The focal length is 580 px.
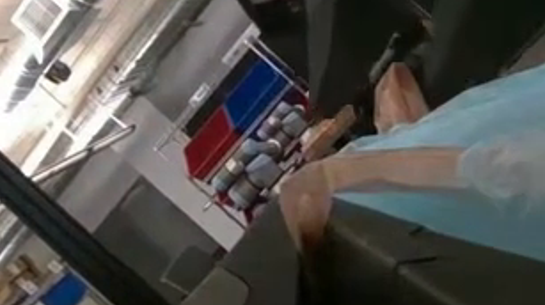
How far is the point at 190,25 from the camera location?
512.9 centimetres

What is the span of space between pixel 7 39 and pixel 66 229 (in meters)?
4.019

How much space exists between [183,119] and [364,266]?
4940mm

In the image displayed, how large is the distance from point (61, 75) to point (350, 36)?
4862 millimetres

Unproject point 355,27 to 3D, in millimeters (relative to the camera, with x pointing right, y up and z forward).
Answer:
(31, 47, 212)

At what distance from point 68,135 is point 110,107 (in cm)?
46.2

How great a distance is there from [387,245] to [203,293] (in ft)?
0.073

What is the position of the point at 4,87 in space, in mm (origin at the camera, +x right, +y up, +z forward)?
(-2033, 491, 4194)

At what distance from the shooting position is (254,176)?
8.592 ft

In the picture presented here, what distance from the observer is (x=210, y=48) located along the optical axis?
508.2 cm

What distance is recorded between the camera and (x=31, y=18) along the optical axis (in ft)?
12.814

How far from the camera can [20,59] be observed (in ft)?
13.637

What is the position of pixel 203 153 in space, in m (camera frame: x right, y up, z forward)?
(-0.569, -0.001, 4.634)

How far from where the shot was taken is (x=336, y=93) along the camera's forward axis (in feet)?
0.626

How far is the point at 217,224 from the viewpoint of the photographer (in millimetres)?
4941

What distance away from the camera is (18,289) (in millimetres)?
4091

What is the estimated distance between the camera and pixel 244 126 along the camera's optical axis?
14.759 ft
